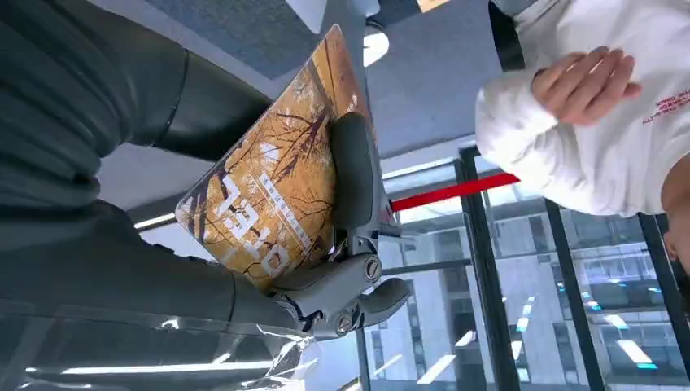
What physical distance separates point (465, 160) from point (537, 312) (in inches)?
62.66

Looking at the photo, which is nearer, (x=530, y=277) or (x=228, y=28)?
(x=228, y=28)

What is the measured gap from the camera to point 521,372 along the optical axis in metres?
3.106

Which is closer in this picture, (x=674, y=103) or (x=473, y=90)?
(x=674, y=103)

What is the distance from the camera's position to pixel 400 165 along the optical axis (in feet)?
12.197

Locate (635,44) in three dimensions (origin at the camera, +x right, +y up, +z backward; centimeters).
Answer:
(49.4, 26.2, -59.3)

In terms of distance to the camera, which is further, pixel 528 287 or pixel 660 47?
pixel 528 287

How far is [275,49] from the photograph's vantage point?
176.7cm

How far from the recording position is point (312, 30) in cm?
165.3

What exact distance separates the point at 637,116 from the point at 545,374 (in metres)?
3.193

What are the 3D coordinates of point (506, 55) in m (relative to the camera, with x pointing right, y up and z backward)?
(0.402, 0.355, -0.873)

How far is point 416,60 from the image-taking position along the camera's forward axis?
2068mm

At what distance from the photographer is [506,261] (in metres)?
3.321

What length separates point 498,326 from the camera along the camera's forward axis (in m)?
3.222

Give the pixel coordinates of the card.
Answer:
[269,195]

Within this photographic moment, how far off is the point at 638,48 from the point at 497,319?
3.120 meters

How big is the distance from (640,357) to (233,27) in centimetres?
361.1

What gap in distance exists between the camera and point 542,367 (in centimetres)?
303.7
